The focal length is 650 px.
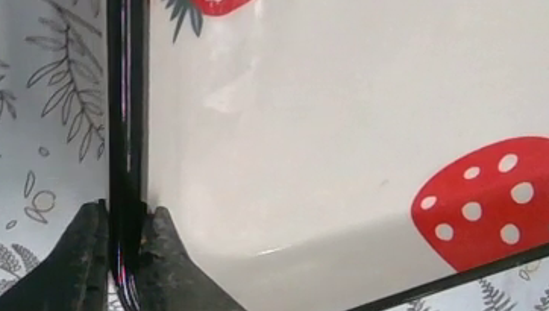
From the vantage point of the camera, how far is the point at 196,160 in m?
0.167

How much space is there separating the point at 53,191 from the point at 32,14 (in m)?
0.045

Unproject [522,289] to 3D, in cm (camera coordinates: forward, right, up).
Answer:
(28.5, 9.5, -5.2)

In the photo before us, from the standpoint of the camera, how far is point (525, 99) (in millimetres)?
221

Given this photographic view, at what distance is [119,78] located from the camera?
5.69 inches

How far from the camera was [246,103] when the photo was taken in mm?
167

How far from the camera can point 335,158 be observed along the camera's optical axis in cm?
19.5

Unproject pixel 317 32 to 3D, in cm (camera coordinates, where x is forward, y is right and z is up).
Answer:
(16.9, 1.0, 3.1)

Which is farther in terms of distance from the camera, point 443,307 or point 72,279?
point 443,307

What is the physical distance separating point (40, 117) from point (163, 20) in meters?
0.036

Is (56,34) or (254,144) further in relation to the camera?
(254,144)

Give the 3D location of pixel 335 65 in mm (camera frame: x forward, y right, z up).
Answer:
(177, 15, 24)

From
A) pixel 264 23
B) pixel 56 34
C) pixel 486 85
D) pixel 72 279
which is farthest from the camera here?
pixel 486 85

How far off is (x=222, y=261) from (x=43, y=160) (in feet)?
0.219

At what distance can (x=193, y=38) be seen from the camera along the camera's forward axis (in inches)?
5.88

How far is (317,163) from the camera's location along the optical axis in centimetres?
19.2

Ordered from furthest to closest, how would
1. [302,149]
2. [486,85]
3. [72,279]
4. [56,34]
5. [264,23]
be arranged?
[486,85]
[302,149]
[264,23]
[56,34]
[72,279]

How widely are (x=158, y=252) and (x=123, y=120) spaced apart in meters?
0.049

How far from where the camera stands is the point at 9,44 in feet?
0.427

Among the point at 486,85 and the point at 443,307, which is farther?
the point at 443,307

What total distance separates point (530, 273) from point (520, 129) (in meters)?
0.080

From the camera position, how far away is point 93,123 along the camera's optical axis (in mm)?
150
